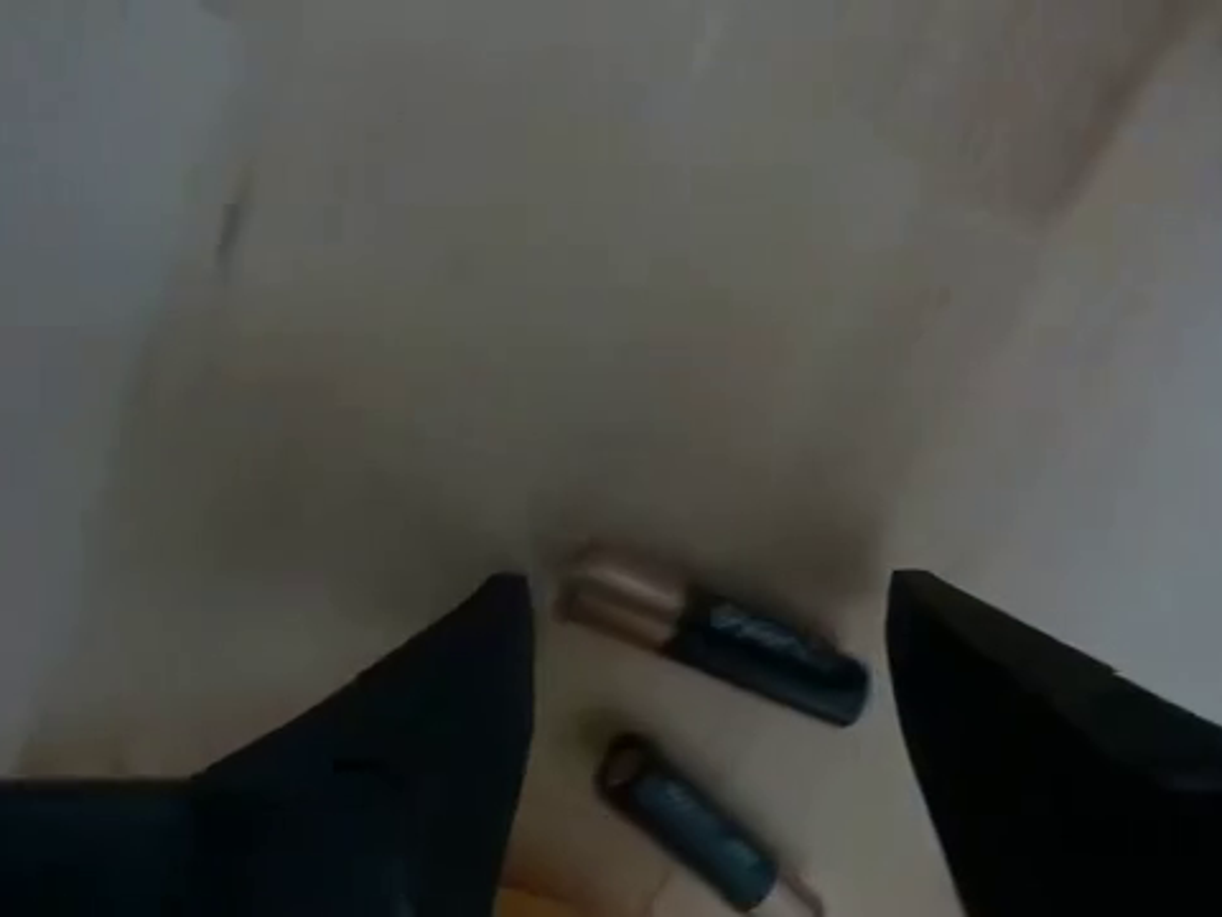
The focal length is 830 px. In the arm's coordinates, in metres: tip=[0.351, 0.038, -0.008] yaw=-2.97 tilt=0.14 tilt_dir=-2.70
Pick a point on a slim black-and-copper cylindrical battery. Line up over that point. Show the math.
Slim black-and-copper cylindrical battery: at (645, 788)
Going straight down, the gripper lands at: (695, 605)
Offset right in the picture ≈ -0.007 m
Offset up in the picture ≈ -0.025 m
Picture right, in the arm's axes = (cos(yaw), sin(yaw)) = (cos(-2.97), sin(-2.97)) = (-0.985, -0.171)
Picture up, in the arm's axes = (-sin(yaw), cos(yaw)) = (0.171, -0.985)
Move = offset right · picture right + offset up · picture up = -0.007 · (-0.985, -0.171) + (-0.025) · (0.171, -0.985) = (0.003, 0.026) m
New position = tip + move = (0.351, 0.038) + (0.003, 0.026) = (0.354, 0.064) m
Length of the move = √(0.003² + 0.026²) = 0.026 m
Already lined up (within 0.02 m)? 0.026 ≥ 0.02, so no
